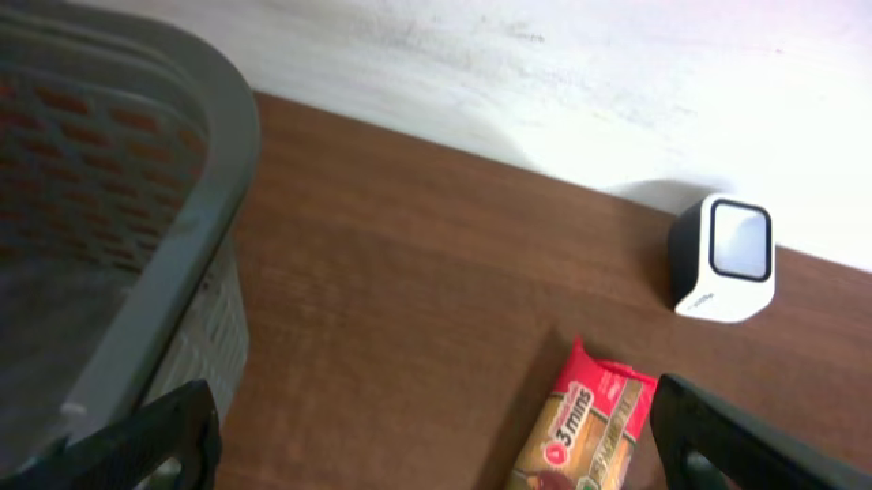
How far am I from the grey perforated basket at (131, 140), measured at the fingertips? No need to be exact. Write numbers in words. twenty-five centimetres
